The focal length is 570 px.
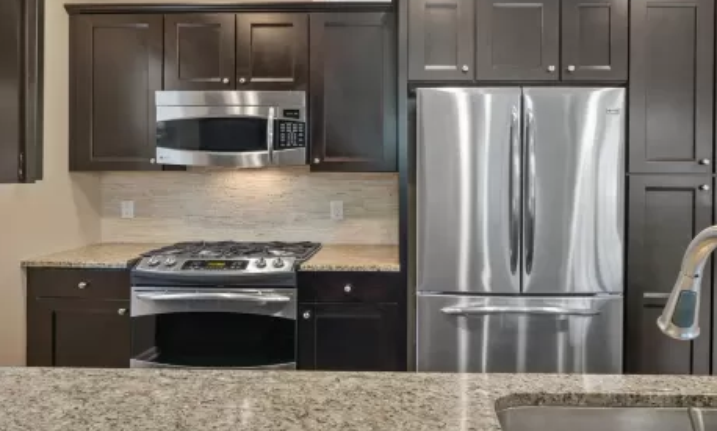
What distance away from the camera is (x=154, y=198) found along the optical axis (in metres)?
3.64

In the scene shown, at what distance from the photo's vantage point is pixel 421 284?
9.04ft

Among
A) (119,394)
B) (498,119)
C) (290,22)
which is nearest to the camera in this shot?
(119,394)

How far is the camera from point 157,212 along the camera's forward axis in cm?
365

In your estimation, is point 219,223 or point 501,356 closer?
point 501,356

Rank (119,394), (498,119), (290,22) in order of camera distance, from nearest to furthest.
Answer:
(119,394) → (498,119) → (290,22)

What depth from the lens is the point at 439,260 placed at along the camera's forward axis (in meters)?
2.72

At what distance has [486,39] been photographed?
277 centimetres

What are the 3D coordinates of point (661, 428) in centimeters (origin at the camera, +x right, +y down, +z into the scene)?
(56, 39, 105)

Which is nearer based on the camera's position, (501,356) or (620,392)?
(620,392)

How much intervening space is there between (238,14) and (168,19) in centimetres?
40

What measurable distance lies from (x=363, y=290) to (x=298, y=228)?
862 millimetres

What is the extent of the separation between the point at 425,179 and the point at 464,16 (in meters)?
0.85

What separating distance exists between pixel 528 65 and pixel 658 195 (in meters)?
0.90

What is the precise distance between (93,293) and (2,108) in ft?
8.46

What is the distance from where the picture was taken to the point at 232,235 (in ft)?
11.8

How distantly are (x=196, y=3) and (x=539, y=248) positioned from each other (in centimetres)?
235

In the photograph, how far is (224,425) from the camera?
873 mm

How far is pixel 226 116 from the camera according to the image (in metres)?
3.14

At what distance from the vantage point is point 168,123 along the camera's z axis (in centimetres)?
319

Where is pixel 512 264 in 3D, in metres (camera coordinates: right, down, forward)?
(0.73, 0.22, 2.67)

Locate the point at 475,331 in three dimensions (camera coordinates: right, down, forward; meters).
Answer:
(0.56, 0.54, 2.72)

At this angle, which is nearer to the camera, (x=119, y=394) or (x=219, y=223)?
(x=119, y=394)
